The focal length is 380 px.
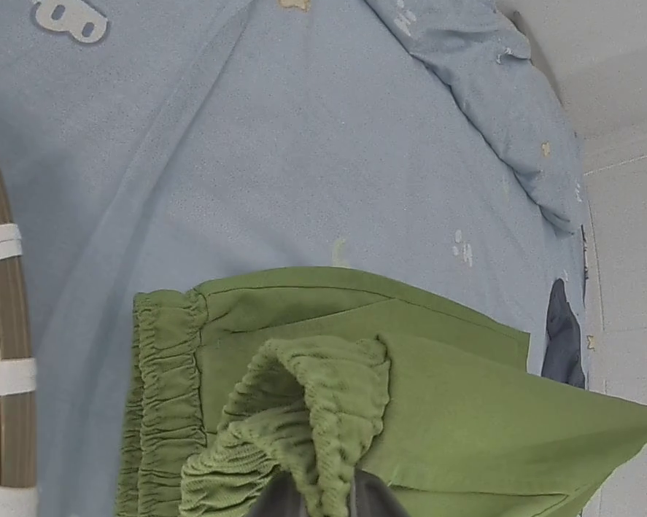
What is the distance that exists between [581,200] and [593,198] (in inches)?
15.77

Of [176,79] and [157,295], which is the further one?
[176,79]

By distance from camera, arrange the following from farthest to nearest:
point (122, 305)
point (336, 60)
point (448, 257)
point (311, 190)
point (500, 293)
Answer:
point (500, 293)
point (448, 257)
point (336, 60)
point (311, 190)
point (122, 305)

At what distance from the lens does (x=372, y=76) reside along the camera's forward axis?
34.9 centimetres

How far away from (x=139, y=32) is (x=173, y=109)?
54 millimetres

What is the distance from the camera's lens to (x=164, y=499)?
13.7 cm

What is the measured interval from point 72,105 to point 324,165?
0.170 m

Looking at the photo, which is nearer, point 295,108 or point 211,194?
point 211,194

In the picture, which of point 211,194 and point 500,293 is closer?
point 211,194

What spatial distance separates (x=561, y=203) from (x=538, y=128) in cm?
18.1

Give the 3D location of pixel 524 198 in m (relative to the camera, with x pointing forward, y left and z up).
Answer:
(0.641, -0.369, 0.113)

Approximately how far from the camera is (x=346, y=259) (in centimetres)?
27.1

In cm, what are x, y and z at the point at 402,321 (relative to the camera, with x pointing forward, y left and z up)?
(28.6, -6.1, -4.9)

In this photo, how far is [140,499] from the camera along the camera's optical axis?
134 mm

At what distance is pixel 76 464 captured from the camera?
0.419 ft

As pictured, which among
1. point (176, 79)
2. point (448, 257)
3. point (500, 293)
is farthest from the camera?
point (500, 293)

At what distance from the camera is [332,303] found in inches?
9.34

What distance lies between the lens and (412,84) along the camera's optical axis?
0.408 m

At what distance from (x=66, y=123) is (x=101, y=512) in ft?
0.584

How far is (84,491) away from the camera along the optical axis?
126mm

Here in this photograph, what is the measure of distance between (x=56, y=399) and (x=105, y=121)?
0.433 ft

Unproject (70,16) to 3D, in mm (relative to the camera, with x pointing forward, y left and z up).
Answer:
(160, 135, 131)

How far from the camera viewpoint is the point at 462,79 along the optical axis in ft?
1.532
